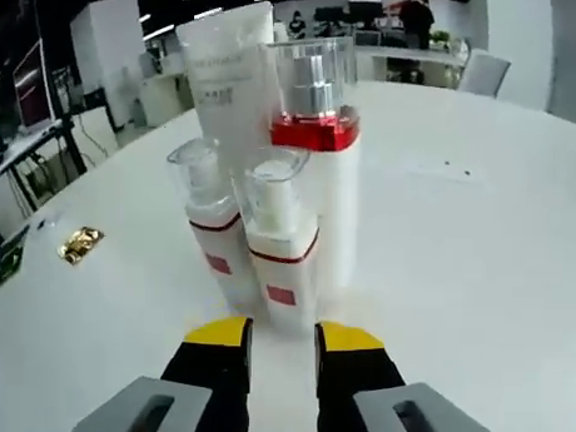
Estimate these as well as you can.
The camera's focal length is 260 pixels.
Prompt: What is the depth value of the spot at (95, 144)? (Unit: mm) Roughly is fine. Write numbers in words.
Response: one thousand five hundred seven millimetres

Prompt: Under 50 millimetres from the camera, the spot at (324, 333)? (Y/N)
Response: N

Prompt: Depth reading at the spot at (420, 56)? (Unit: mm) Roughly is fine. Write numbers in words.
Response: one thousand seven hundred eighty-five millimetres

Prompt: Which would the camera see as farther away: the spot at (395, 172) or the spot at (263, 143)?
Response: the spot at (395, 172)

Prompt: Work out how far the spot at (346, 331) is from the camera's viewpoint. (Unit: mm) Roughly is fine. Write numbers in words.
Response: ninety-seven millimetres

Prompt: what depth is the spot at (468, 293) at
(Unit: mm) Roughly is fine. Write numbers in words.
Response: one hundred sixty-four millimetres

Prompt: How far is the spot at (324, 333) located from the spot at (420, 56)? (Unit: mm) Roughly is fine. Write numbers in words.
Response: two thousand four hundred seventy-five millimetres

